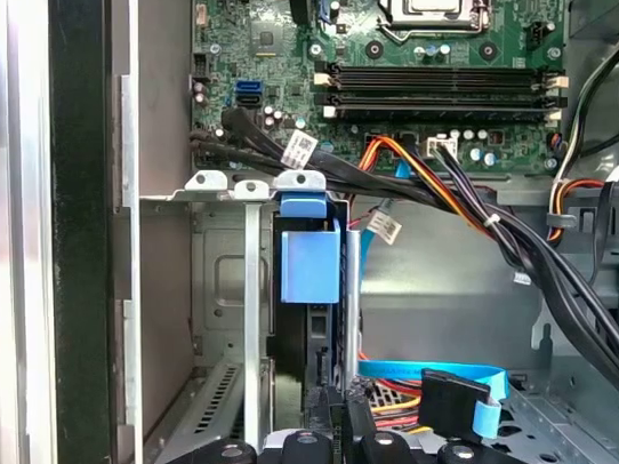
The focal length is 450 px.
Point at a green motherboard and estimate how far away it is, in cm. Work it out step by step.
Location: (249, 39)
Endpoints: (195, 62), (562, 62)
Size in pixels = 562 − 195 = 367 px
Physical size ≈ 24.3 cm
Distance = focal length × physical size ÷ size in pixels = 450 × 24.3 ÷ 367 = 29.8 cm
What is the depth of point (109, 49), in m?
0.15
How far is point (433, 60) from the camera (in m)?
0.30
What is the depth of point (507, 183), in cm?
31.3
